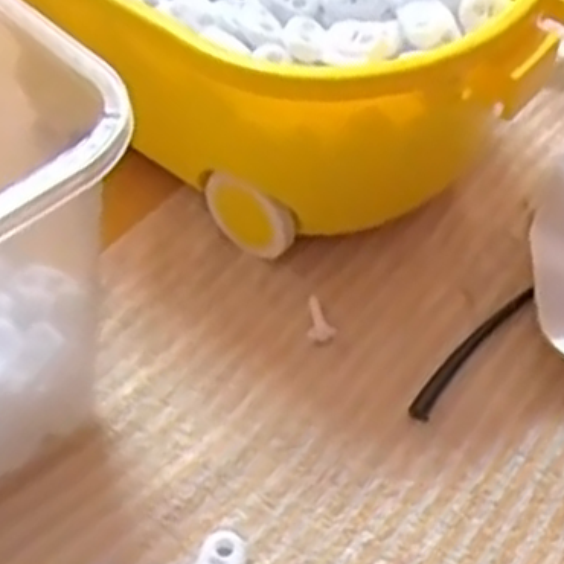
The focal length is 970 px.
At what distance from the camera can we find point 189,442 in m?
0.343

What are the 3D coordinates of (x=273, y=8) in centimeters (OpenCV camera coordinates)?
(-0.3, -10.0, 35.0)

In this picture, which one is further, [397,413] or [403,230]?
[403,230]

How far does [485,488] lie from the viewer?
13.09 inches

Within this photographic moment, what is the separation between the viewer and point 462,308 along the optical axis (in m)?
0.376

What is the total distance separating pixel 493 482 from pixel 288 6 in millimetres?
183

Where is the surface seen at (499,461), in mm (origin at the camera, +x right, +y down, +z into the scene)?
(76, 62, 338)

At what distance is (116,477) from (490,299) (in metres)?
0.154

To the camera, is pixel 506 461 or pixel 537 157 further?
pixel 537 157

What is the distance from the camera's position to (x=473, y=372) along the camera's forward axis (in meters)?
0.359

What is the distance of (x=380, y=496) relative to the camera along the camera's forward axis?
0.329m

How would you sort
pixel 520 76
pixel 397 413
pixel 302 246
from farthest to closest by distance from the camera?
1. pixel 302 246
2. pixel 397 413
3. pixel 520 76

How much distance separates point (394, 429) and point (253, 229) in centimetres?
9.5

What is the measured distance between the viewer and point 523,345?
14.29 inches

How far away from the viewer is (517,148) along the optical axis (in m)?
0.428

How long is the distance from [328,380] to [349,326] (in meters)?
0.025

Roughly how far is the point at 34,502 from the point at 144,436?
4.1cm

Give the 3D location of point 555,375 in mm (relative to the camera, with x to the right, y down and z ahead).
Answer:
(100, 34, 352)

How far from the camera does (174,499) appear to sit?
32.8 centimetres

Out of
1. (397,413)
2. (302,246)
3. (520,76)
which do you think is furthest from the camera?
(302,246)

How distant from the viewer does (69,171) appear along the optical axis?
0.226 metres

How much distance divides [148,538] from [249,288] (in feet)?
0.346
